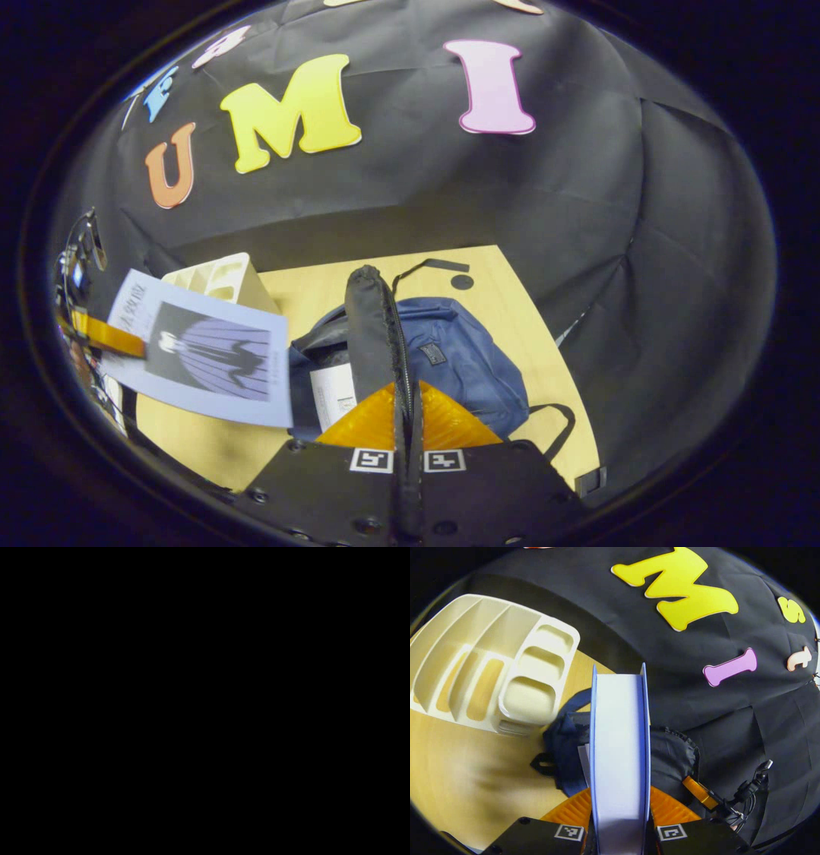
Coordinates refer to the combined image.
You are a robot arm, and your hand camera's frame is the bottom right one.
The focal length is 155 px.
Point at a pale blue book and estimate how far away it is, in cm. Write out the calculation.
Position in the image: (619, 764)
Edges: (589, 766), (650, 765)
Size in the image = sqrt((650 - 589)^2 + (766 - 765)^2) = 61 px
Real size ≈ 4.3 cm
Distance = focal length * real size / size in the image = 155 * 4.3 / 61 = 10.9 cm
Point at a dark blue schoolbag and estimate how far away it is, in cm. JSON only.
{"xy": [561, 744], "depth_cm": 34.7}
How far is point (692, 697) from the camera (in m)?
0.71
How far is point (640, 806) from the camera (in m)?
0.10
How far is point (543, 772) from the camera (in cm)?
31.4
